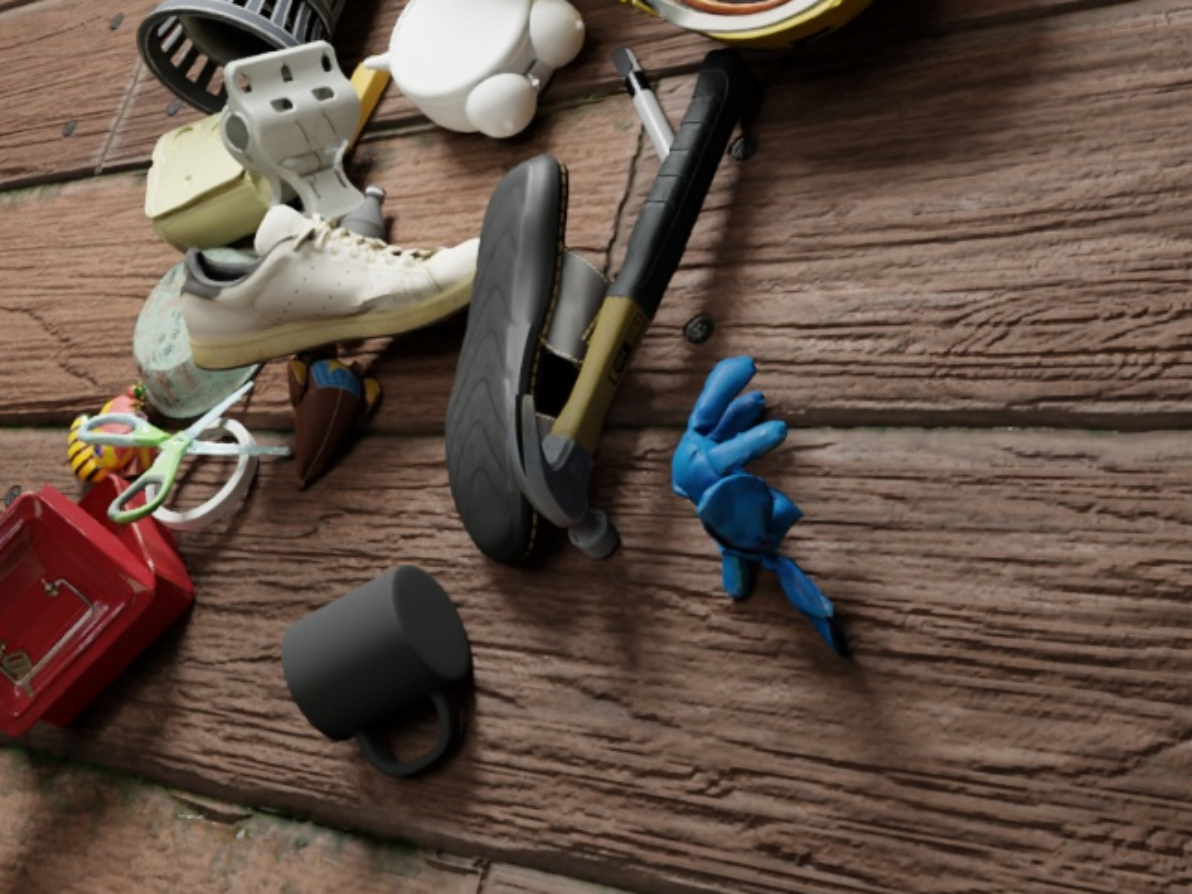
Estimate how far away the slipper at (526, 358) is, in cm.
107.1
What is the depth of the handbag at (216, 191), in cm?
140.3
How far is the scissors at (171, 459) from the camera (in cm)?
125.0
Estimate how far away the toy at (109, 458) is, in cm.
134.9
